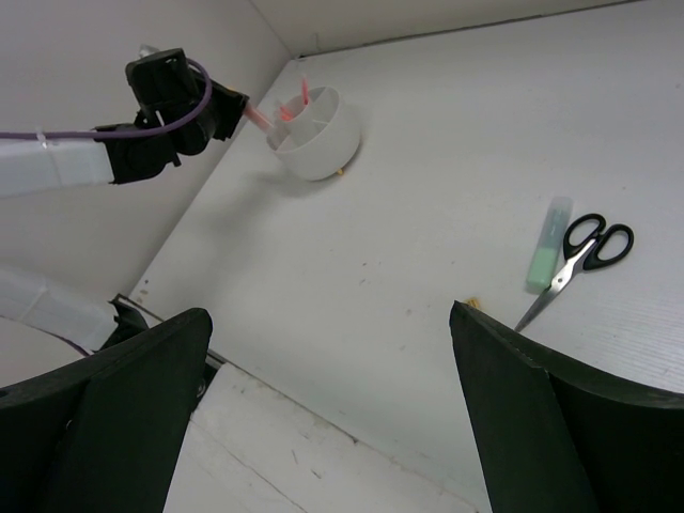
Compute the depth difference, the surface at (317, 368) minus the surface at (504, 459). In mm, please. -> About 448 mm further away.
What's the additional depth of the surface at (378, 328) compared with the surface at (402, 493) in mm? -> 113 mm farther.
Okay, the surface at (460, 52) versus the surface at (404, 257): which one's closer to the camera? -> The surface at (404, 257) is nearer.
Work out how far the surface at (335, 185) is from the camera's viewpoint. In mm, please. -> 722 mm or so.
For the log: distance between the surface at (378, 328) and the surface at (460, 52) in mm? -> Just about 517 mm.
